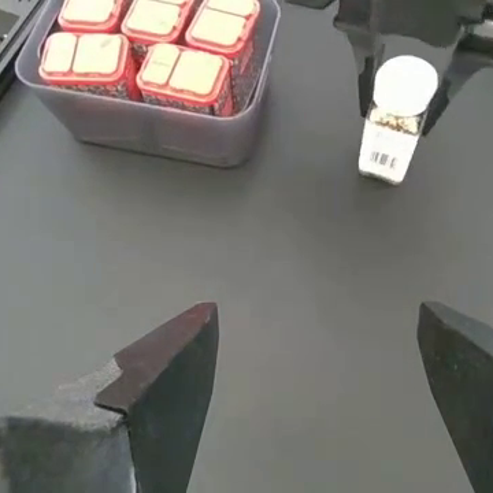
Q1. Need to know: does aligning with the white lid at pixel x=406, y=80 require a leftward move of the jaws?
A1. nope

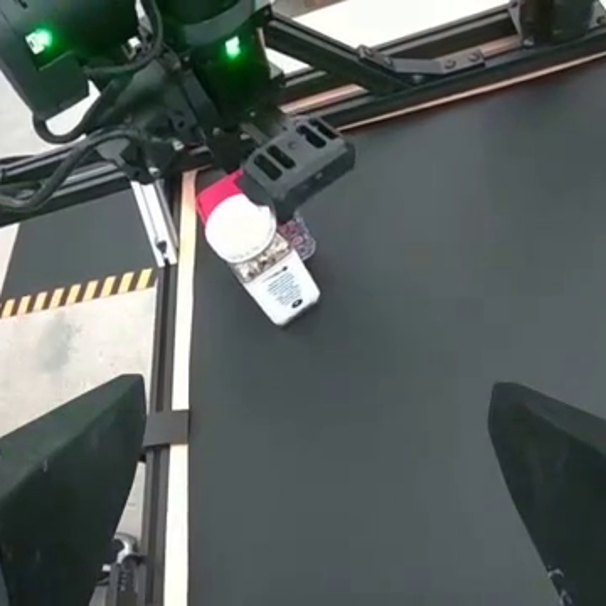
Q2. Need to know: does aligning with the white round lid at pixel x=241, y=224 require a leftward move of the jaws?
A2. yep

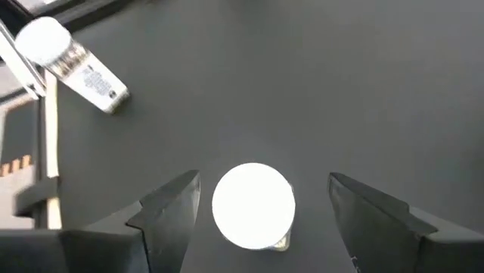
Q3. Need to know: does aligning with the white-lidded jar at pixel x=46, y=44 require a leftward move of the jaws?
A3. yep

